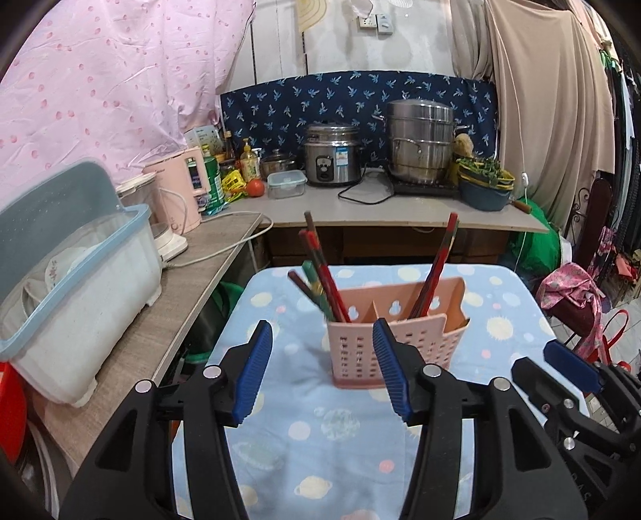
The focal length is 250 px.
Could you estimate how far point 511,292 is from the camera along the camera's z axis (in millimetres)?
443

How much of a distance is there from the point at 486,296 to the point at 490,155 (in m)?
0.899

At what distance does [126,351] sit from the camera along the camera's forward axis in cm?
30.7

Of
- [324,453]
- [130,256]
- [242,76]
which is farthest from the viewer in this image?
[242,76]

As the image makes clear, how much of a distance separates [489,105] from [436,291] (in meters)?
1.191

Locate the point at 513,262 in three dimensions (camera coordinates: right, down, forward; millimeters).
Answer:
(869, 15, 864)

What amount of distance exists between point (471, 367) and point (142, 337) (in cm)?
56.2

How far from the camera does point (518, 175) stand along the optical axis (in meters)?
0.870

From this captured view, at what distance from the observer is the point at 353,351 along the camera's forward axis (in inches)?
11.01

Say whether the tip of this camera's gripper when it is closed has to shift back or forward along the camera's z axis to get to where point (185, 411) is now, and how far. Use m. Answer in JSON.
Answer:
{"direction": "back", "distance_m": 0.077}

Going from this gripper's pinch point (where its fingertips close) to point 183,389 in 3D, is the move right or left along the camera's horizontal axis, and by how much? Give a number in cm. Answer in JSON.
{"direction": "left", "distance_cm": 4.8}

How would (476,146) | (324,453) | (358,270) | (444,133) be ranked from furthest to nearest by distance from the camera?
(476,146)
(444,133)
(358,270)
(324,453)

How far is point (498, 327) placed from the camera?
369 millimetres

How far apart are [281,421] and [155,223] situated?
63.8 centimetres

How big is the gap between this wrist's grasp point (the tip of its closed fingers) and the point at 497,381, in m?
0.093

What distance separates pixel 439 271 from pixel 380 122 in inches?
41.58

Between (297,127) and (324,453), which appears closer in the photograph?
(324,453)

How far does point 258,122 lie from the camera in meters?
1.117

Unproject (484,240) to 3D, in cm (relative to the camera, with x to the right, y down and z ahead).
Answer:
(64.7, -7.4, 81.8)

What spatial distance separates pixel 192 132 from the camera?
915mm

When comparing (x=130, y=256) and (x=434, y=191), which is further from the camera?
(x=434, y=191)

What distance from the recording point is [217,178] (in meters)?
0.808

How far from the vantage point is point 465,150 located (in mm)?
837

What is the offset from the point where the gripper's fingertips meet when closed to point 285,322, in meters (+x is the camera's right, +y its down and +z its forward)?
(-0.067, 0.085, 0.323)

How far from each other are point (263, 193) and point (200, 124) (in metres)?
0.536

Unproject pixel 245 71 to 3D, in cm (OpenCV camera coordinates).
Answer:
(-41.5, -103.6, 101.4)

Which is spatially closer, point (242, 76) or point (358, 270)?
point (358, 270)
